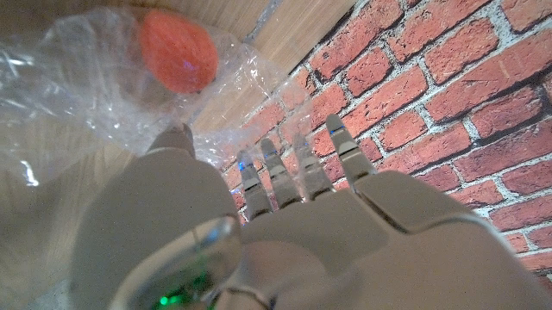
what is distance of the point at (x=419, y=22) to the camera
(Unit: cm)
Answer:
34 centimeters
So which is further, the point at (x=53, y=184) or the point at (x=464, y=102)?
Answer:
the point at (x=464, y=102)
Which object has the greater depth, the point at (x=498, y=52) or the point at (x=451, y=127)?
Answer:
the point at (x=451, y=127)
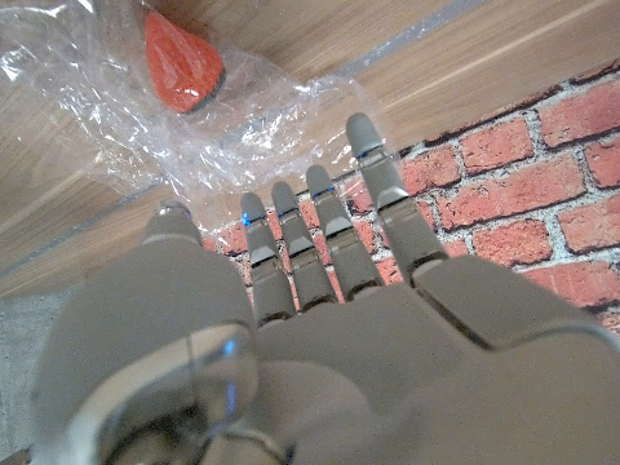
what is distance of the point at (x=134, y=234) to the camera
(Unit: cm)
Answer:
49 centimeters
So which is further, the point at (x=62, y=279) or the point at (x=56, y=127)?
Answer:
the point at (x=62, y=279)
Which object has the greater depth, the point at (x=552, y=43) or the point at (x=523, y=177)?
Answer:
the point at (x=523, y=177)
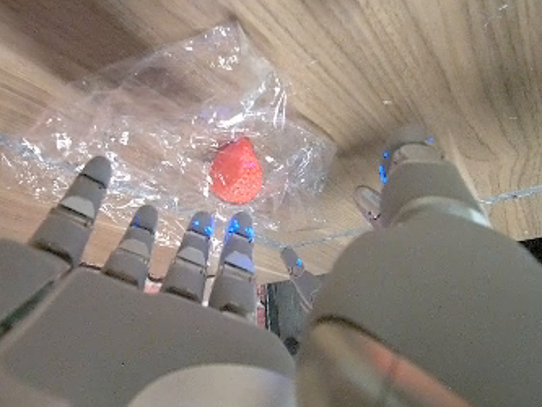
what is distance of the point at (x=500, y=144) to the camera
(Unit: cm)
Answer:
32 centimeters
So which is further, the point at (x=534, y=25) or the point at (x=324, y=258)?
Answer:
the point at (x=324, y=258)
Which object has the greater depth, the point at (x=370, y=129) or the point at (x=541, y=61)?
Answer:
the point at (x=370, y=129)
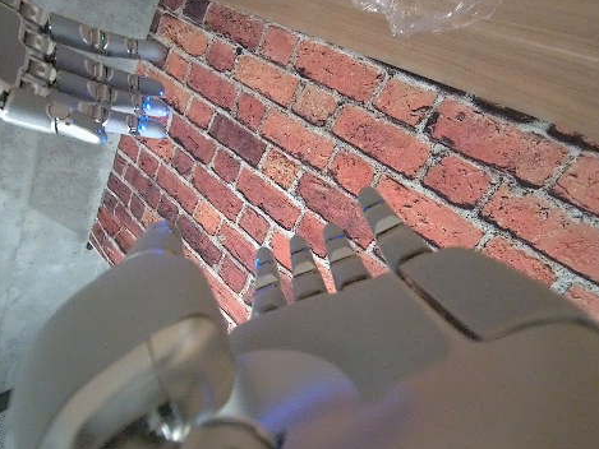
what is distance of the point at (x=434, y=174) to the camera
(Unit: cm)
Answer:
49 centimeters
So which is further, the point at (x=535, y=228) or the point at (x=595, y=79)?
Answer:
the point at (x=535, y=228)
